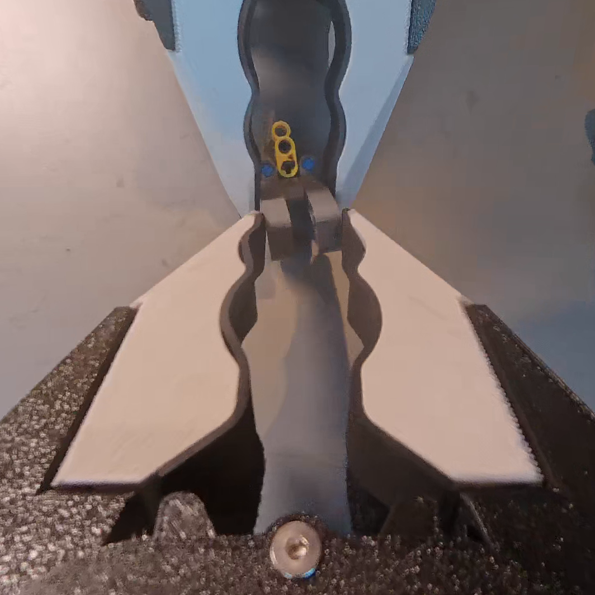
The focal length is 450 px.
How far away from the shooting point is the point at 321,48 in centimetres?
19.5

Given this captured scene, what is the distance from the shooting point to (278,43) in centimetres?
19.4

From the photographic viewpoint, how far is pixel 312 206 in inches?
5.49

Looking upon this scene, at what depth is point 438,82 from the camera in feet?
0.642

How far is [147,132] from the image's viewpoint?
0.604 feet

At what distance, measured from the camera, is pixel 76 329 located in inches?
6.71

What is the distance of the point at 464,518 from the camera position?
6.6 centimetres

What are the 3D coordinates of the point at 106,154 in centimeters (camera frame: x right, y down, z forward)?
(-7.8, -6.0, 18.2)

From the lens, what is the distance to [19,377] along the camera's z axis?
167 millimetres

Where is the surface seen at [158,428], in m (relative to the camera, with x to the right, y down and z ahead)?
(-0.022, 0.020, 0.073)

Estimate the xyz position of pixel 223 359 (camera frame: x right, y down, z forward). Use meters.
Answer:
(-0.014, 0.010, 0.084)

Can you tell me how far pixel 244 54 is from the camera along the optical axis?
131 mm
